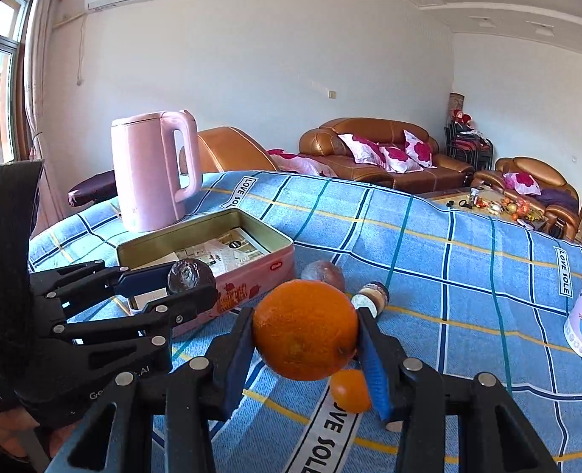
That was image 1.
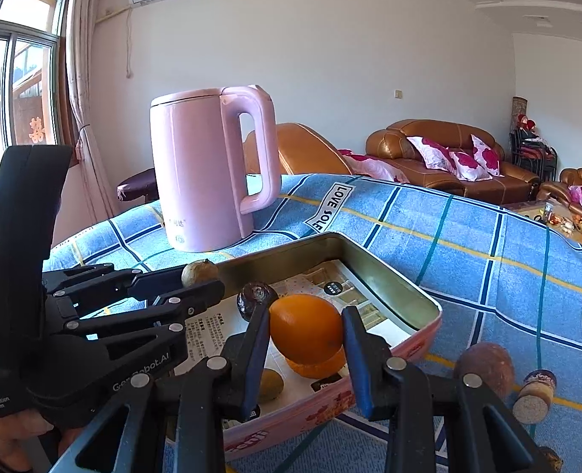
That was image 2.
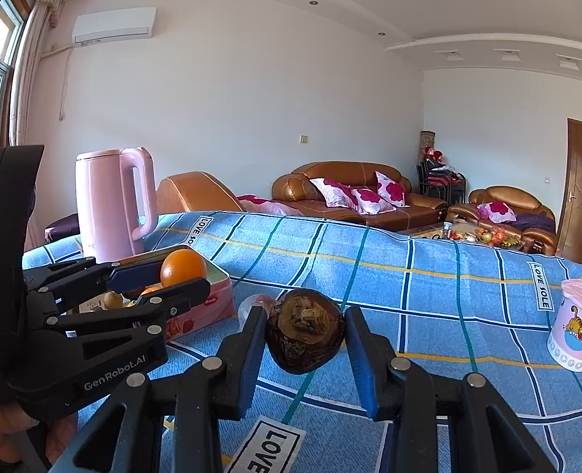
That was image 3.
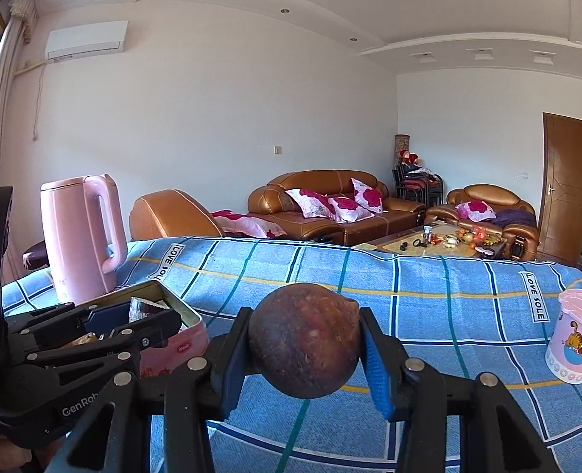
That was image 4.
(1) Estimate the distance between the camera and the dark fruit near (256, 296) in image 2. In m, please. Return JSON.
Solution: {"result_m": 0.22}
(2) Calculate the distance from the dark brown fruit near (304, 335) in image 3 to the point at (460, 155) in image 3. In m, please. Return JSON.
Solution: {"result_m": 4.42}
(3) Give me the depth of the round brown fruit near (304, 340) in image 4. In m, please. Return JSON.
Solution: {"result_m": 0.08}
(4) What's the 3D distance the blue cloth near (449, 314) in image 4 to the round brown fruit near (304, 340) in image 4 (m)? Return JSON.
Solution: {"result_m": 0.29}
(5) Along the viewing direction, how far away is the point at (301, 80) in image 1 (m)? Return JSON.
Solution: {"result_m": 2.29}
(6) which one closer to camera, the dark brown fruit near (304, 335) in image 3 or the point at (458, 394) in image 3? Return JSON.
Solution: {"result": "point at (458, 394) in image 3"}
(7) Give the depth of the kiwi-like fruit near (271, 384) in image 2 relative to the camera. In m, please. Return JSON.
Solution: {"result_m": 0.15}
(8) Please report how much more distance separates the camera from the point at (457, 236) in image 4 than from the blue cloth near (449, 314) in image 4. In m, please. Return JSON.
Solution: {"result_m": 1.36}
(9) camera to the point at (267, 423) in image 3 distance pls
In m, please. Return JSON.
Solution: {"result_m": 0.15}
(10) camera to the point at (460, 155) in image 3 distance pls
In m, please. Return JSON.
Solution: {"result_m": 3.36}
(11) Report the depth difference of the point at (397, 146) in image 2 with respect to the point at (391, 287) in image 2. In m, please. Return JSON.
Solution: {"result_m": 1.85}
